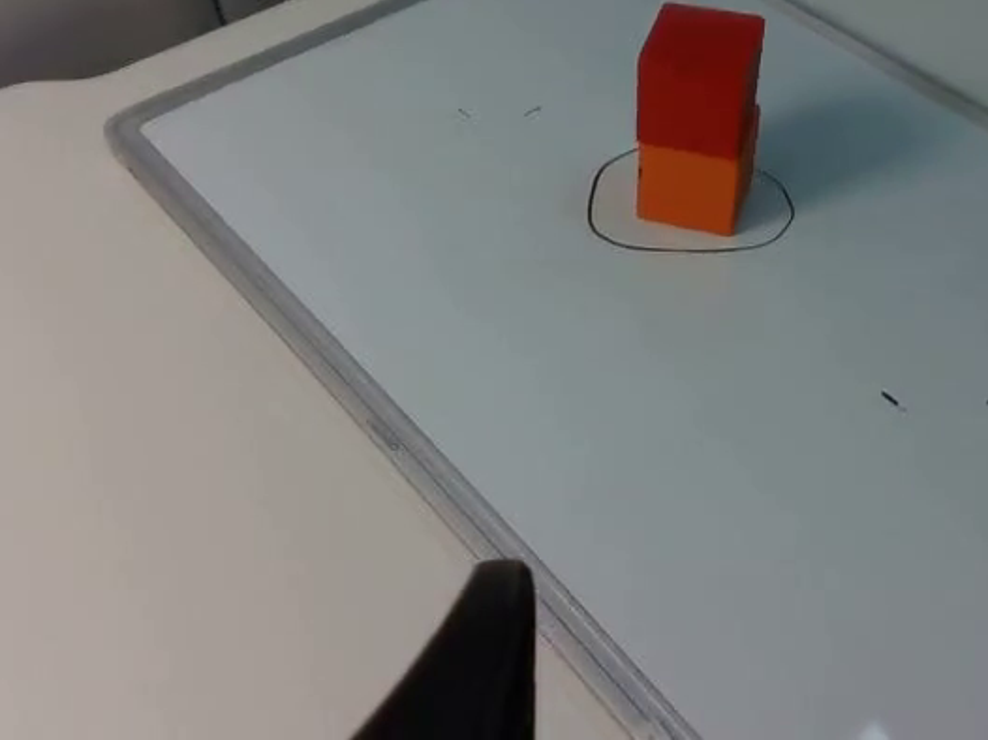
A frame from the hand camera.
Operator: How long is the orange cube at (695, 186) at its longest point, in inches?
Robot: 4.3 inches
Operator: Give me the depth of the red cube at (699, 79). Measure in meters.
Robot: 0.526 meters
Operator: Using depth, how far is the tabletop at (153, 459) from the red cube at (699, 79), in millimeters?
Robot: 296 millimeters
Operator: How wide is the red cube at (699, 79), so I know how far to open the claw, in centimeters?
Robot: 5.4 centimeters
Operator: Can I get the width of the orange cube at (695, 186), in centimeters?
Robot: 5.9 centimeters
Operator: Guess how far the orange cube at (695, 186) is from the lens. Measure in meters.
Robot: 0.570 meters
